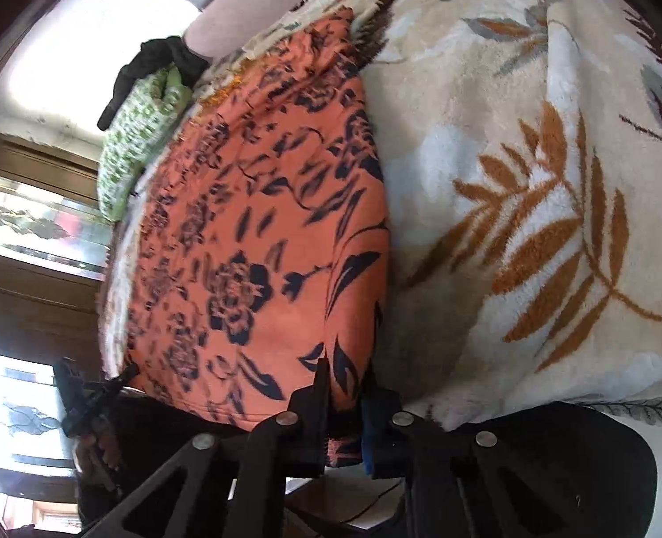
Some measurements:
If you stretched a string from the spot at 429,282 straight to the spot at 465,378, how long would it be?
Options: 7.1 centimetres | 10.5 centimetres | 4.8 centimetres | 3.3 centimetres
4.8 centimetres
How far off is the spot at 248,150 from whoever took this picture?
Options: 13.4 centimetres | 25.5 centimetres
25.5 centimetres
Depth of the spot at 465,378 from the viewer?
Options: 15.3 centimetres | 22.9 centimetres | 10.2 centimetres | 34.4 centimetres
10.2 centimetres
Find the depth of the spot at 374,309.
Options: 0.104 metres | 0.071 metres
0.104 metres
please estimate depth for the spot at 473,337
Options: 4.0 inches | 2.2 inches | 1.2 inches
4.0 inches
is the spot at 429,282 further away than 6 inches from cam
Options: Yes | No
No
